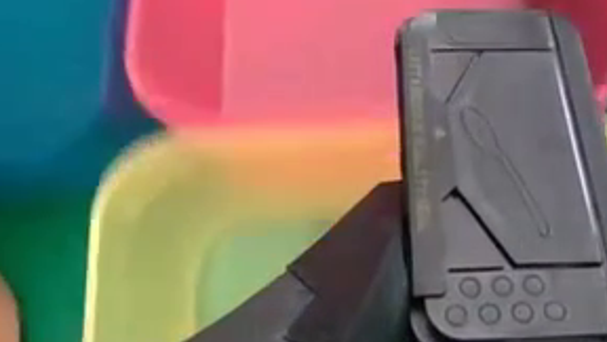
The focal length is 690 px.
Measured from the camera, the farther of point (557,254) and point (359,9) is point (359,9).
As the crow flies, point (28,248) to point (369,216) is 17 cm.
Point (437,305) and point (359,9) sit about 17 cm from each other.
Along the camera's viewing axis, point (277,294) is 7 cm out.
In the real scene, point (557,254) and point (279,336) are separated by 4 cm, point to point.
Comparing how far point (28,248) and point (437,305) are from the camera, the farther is point (28,248).
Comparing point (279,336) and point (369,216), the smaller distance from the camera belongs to point (279,336).
